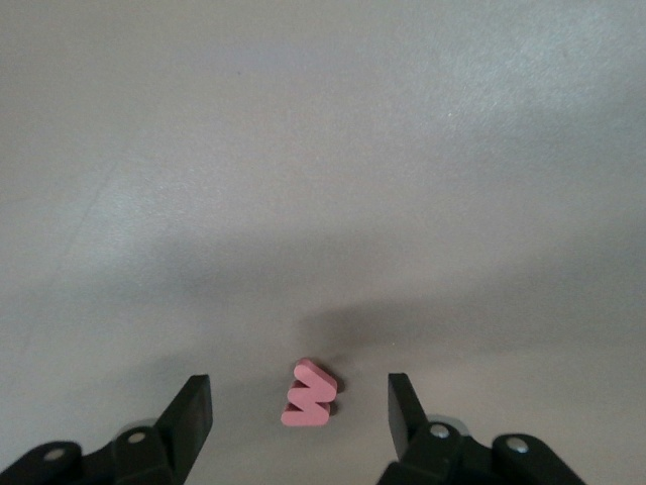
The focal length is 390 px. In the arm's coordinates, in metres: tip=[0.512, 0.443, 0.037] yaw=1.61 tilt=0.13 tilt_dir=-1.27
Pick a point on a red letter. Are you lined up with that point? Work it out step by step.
Red letter: pixel (310, 395)
Where the gripper would land: (314, 345)
Gap right in the picture: about -0.002 m
Gap up in the picture: about -0.025 m
Picture right, in the arm's axes = (cos(yaw), sin(yaw)) = (cos(1.61), sin(1.61)) = (-0.039, 0.999)
Picture up, in the arm's axes = (-sin(yaw), cos(yaw)) = (-0.999, -0.039)
Move = gap right * picture right + gap up * picture up = -0.002 * (-0.039, 0.999) + (-0.025) * (-0.999, -0.039) = (0.025, -0.001) m
Goal = tip + move = (0.512, 0.443) + (0.025, -0.001) = (0.537, 0.442) m
Distance to move = sqrt(0.025^2 + (-0.001)^2) = 0.025 m
Lined up (within 0.02 m)? 0.025 >= 0.02, so no
